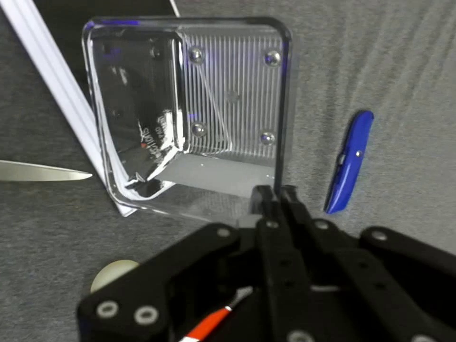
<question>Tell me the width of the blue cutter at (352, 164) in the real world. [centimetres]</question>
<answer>I'd say 3.4 cm.</answer>
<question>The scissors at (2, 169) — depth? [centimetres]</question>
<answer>It's about 26.7 cm away.</answer>
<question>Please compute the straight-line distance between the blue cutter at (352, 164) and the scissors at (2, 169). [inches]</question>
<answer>Best guess: 15.0 in.</answer>
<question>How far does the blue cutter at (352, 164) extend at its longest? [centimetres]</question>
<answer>I'd guess 14.1 cm.</answer>
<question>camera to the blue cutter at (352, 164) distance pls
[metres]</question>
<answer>It's roughly 0.445 m from the lens.</answer>
